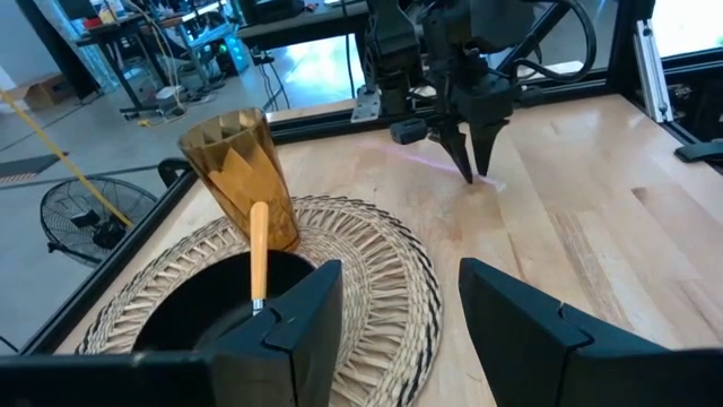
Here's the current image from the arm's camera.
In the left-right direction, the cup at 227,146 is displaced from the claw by 137 mm to the left.
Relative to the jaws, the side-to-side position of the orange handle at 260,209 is 112 mm to the left.
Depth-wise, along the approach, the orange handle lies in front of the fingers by 237 mm.
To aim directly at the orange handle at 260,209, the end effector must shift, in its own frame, down.
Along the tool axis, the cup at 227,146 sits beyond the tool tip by 238 mm.
